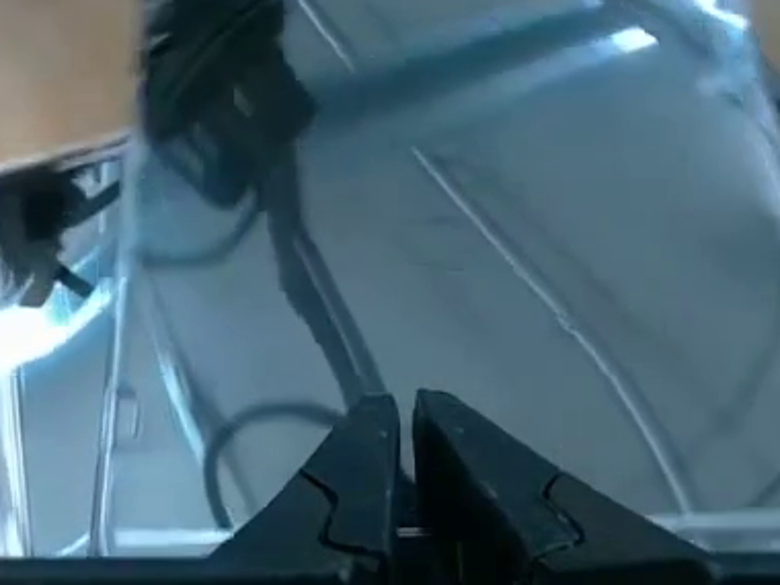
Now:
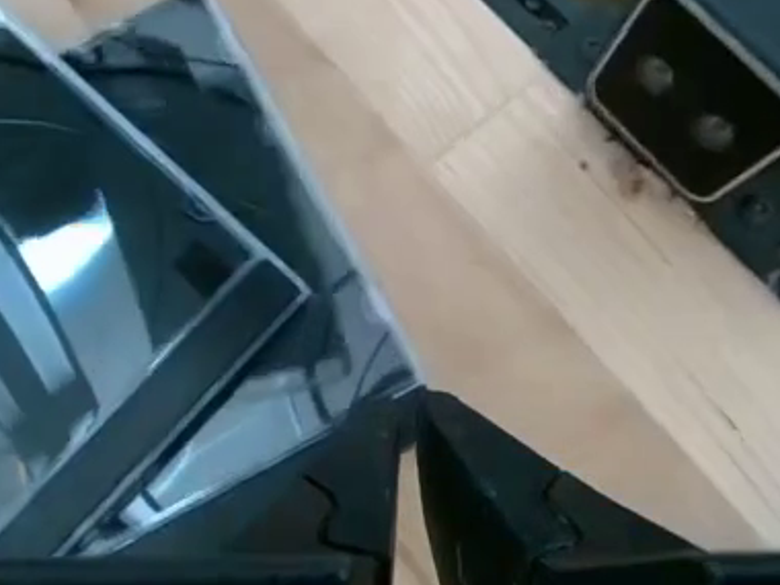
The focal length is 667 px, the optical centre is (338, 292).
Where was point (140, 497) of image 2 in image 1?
out of view
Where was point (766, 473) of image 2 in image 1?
out of view
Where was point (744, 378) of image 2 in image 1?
out of view
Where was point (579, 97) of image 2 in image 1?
out of view
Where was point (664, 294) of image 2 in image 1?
out of view
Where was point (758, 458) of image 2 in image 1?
out of view
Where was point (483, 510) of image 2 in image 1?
on the gripper
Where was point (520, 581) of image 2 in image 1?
on the gripper
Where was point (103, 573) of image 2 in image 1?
on the gripper
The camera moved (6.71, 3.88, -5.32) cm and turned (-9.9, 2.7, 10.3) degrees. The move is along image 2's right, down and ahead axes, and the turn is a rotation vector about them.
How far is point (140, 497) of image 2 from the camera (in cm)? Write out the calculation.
Same point in image 1: out of view, so can't triangulate
Estimated depth: about 15.4 cm
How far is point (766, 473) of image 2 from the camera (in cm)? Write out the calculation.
Same point in image 1: out of view, so can't triangulate
Estimated depth: about 14.8 cm
